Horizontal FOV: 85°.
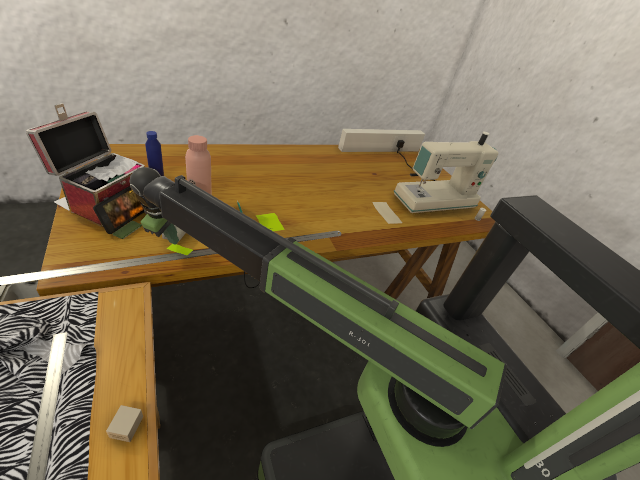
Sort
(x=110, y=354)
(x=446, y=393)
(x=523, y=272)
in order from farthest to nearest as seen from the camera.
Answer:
(x=523, y=272) → (x=110, y=354) → (x=446, y=393)

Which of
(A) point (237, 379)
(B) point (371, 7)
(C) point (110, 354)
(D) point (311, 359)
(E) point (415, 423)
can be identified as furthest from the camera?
(B) point (371, 7)

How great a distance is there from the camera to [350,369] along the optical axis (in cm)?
177.2

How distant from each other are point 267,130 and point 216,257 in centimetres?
162.8

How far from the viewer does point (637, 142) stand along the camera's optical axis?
1751mm

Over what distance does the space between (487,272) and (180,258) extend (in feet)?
2.818

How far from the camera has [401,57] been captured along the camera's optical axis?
2516 mm

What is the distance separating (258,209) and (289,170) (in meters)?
0.353

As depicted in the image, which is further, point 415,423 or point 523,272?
point 523,272

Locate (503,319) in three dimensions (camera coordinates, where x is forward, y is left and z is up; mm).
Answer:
(2241, -1172, -508)

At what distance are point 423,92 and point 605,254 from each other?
8.205 feet

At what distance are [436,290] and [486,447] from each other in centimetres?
130.9

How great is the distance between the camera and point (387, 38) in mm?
2389

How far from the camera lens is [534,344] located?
2.128 meters

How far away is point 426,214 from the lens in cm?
155.2

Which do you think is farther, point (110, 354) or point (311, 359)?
point (311, 359)

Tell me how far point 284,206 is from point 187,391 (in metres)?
0.925

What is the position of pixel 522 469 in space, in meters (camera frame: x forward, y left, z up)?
(0.576, -0.332, -0.377)

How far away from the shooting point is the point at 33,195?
2.231 m

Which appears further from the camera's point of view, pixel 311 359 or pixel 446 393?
pixel 311 359

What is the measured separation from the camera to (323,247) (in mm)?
1253

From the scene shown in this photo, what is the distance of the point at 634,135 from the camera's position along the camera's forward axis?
175.9cm

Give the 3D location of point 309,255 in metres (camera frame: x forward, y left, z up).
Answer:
(0.677, 0.020, -0.030)
